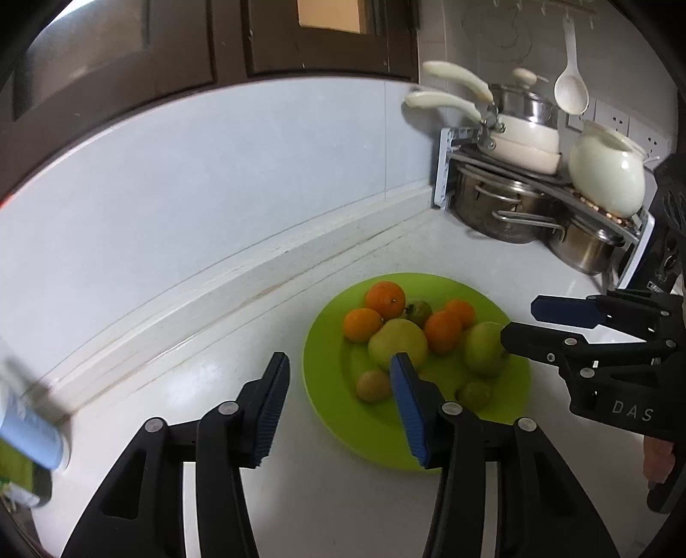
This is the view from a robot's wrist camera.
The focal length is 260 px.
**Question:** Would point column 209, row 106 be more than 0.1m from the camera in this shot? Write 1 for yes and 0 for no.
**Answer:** 1

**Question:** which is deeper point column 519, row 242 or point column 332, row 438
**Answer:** Point column 519, row 242

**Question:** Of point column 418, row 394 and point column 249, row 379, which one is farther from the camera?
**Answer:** Point column 249, row 379

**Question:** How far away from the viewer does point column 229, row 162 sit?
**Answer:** Approximately 0.231m

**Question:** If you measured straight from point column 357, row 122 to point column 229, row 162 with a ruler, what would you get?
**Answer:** Approximately 0.184m

